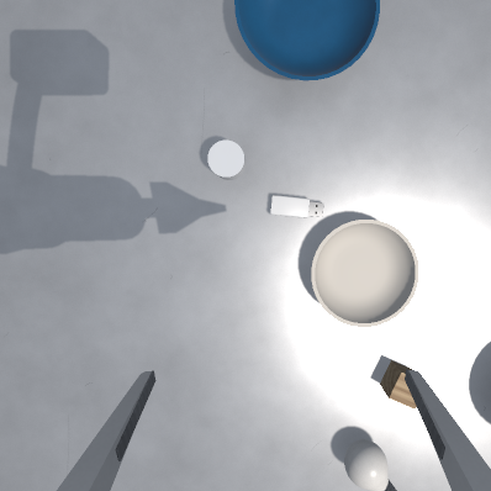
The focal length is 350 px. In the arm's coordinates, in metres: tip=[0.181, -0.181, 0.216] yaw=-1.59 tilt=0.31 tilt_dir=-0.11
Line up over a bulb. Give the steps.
Bulb: at (370, 470)
Spot straight below the gripper: (273, 277)
Offset right in the image ~ 0.076 m
Offset up in the image ~ -0.148 m
Image right, in the arm's axes = (cos(yaw), sin(yaw)) = (cos(-1.59), sin(-1.59)) = (-0.019, -1.000)
Image up, in the arm's axes = (-sin(yaw), cos(yaw)) = (1.000, -0.019)
Move = offset right * image right + offset up * image up = 0.076 * (-0.019, -1.000) + (-0.148) * (1.000, -0.019) = (-0.149, -0.073) m
Goal = tip + move = (0.181, -0.181) + (-0.149, -0.073) = (0.032, -0.254) m
Length of the move = sqrt((-0.149)**2 + (-0.073)**2) = 0.166 m
Lined up already (within 0.02 m)? 0.166 >= 0.02, so no
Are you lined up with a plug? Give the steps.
Plug: at (295, 206)
Spot straight below the gripper: (273, 277)
Offset right in the image ~ 0.018 m
Offset up in the image ~ 0.060 m
Image right, in the arm's axes = (cos(yaw), sin(yaw)) = (cos(-1.59), sin(-1.59)) = (-0.019, -1.000)
Image up, in the arm's axes = (-sin(yaw), cos(yaw)) = (1.000, -0.019)
Move = offset right * image right + offset up * image up = 0.018 * (-0.019, -1.000) + 0.060 * (1.000, -0.019) = (0.060, -0.019) m
Goal = tip + move = (0.181, -0.181) + (0.060, -0.019) = (0.241, -0.200) m
Length of the move = sqrt(0.060**2 + (-0.019)**2) = 0.063 m
Lined up (within 0.02 m)? 0.063 >= 0.02, so no
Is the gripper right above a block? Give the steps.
Block: at (397, 384)
Spot straight below the gripper: (273, 277)
Offset right in the image ~ 0.100 m
Offset up in the image ~ -0.083 m
Image right, in the arm's axes = (cos(yaw), sin(yaw)) = (cos(-1.59), sin(-1.59)) = (-0.019, -1.000)
Image up, in the arm's axes = (-sin(yaw), cos(yaw)) = (1.000, -0.019)
Move = offset right * image right + offset up * image up = 0.100 * (-0.019, -1.000) + (-0.083) * (1.000, -0.019) = (-0.085, -0.098) m
Goal = tip + move = (0.181, -0.181) + (-0.085, -0.098) = (0.096, -0.279) m
Length of the move = sqrt((-0.085)**2 + (-0.098)**2) = 0.130 m
Lined up (within 0.02 m)? 0.130 >= 0.02, so no
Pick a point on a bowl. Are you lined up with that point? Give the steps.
Bowl: at (365, 273)
Spot straight below the gripper: (273, 277)
Offset right in the image ~ 0.078 m
Offset up in the image ~ 0.004 m
Image right, in the arm's axes = (cos(yaw), sin(yaw)) = (cos(-1.59), sin(-1.59)) = (-0.019, -1.000)
Image up, in the arm's axes = (-sin(yaw), cos(yaw)) = (1.000, -0.019)
Move = offset right * image right + offset up * image up = 0.078 * (-0.019, -1.000) + 0.004 * (1.000, -0.019) = (0.003, -0.078) m
Goal = tip + move = (0.181, -0.181) + (0.003, -0.078) = (0.184, -0.259) m
Length of the move = sqrt(0.003**2 + (-0.078)**2) = 0.078 m
Lined up (within 0.02 m)? 0.078 >= 0.02, so no
